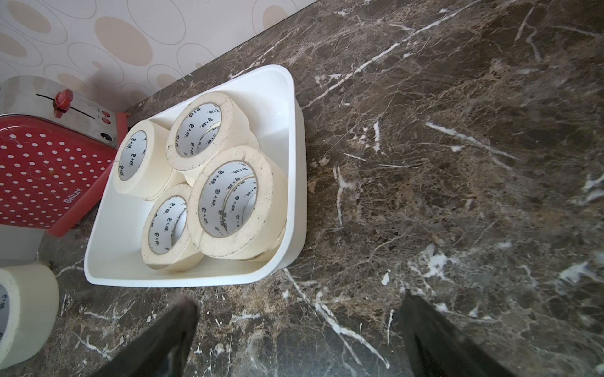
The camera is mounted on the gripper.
Question: What's the distance to the surface at x=355, y=170 from the camera position?
a: 72 mm b: 137 mm c: 491 mm d: 259 mm
Answer: d

Question: What's the distance to the surface at x=214, y=91 from the camera position?
a: 307 mm b: 490 mm c: 192 mm
Answer: a

Question: What's the distance to the surface at x=527, y=291 from the camera position?
a: 168 mm b: 114 mm
Answer: a

Question: What's the distance to the surface at x=305, y=27 from the camera position?
a: 188 mm b: 784 mm c: 1600 mm d: 384 mm
Answer: d

